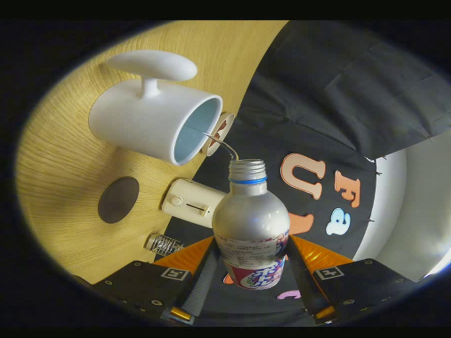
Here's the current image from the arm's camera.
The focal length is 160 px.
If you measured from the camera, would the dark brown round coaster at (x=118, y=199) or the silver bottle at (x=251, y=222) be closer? The silver bottle.
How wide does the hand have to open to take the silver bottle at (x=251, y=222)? Approximately 2.3 inches.
